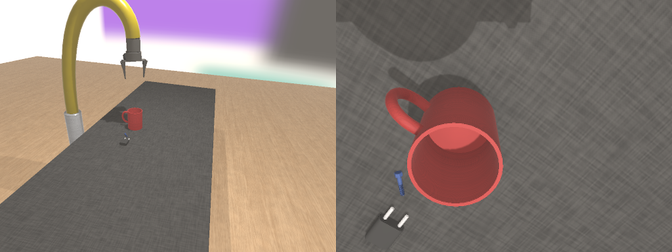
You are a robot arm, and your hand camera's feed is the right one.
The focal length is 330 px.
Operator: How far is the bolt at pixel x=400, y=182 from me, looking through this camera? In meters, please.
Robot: Looks like 0.354m.
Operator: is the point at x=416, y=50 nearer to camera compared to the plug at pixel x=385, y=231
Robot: Yep.
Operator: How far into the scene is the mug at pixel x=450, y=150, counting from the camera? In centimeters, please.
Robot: Maybe 34.7cm.
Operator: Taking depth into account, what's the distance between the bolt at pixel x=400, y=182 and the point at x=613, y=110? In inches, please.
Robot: 9.3in
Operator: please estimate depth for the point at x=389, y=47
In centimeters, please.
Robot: It's roughly 30.4cm from the lens.
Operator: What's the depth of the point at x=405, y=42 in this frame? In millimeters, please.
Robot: It's 304mm away.
